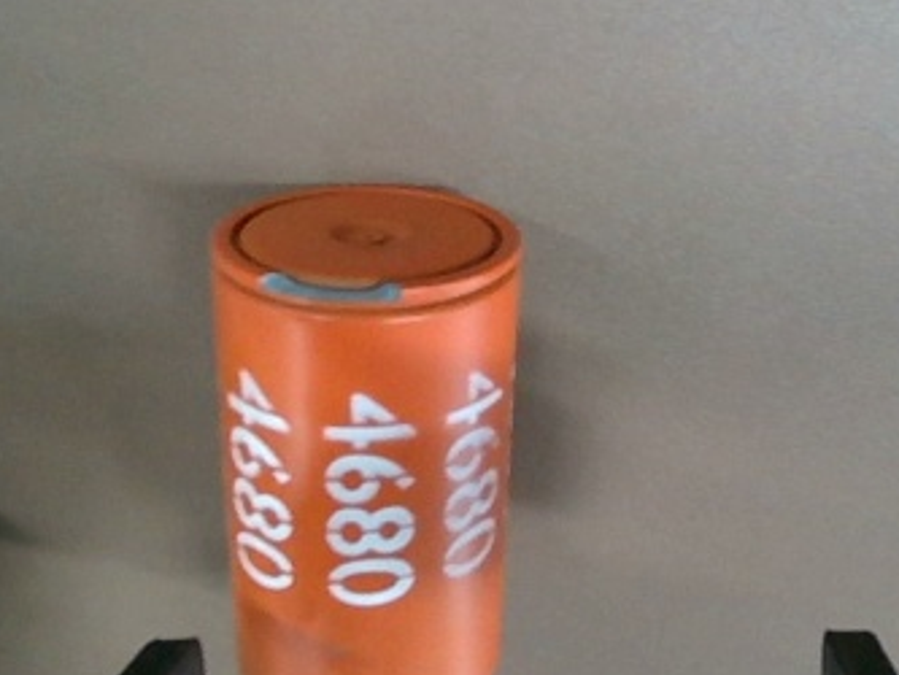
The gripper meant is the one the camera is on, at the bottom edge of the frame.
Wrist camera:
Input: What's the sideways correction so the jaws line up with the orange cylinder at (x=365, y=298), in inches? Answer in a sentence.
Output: The TCP must translate sideways to align with the orange cylinder at (x=365, y=298), by 0.8 in left.
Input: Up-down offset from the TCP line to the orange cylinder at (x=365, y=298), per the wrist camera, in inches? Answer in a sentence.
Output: Looking through the wrist camera, the vertical separation between the gripper's forward line and the orange cylinder at (x=365, y=298) is 2.3 in up.
